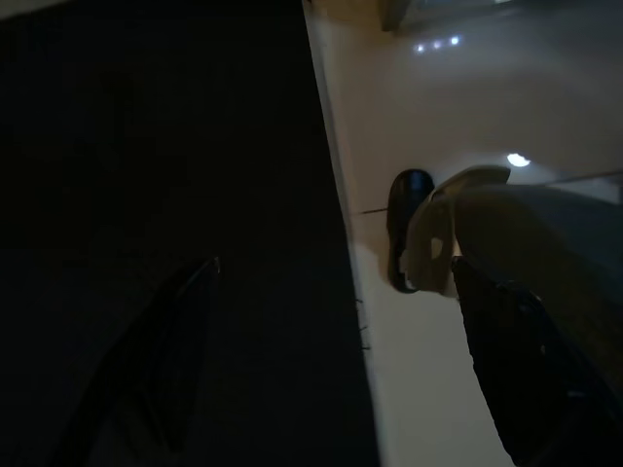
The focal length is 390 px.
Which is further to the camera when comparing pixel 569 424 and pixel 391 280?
pixel 391 280

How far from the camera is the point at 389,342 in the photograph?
63.5cm

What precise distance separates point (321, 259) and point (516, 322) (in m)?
0.53

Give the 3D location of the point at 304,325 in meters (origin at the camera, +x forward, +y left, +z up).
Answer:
(0.633, 0.016, -0.152)

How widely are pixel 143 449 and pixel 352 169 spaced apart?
0.54 metres

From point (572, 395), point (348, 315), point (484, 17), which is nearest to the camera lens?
point (572, 395)

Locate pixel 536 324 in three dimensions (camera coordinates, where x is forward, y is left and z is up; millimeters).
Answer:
(73, -42, -17)

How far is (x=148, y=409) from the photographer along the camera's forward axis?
6.6 cm

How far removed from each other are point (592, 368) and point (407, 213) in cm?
50.7

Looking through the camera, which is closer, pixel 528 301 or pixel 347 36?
pixel 528 301

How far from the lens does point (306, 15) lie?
532 millimetres

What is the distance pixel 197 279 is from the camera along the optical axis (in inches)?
3.64

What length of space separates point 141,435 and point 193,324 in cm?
2.5

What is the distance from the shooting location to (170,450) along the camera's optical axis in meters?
0.07

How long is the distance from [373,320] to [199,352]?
56.6 cm

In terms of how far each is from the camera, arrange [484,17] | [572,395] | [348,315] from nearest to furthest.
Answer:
1. [572,395]
2. [484,17]
3. [348,315]

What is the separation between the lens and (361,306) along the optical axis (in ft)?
2.04

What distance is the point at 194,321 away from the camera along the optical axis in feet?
0.28

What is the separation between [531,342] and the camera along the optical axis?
0.238 feet

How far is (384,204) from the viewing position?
58.6cm

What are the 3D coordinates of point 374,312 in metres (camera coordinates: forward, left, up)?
(0.625, -0.097, -0.129)

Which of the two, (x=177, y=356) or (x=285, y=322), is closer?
(x=177, y=356)

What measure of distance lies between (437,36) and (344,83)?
0.14 metres
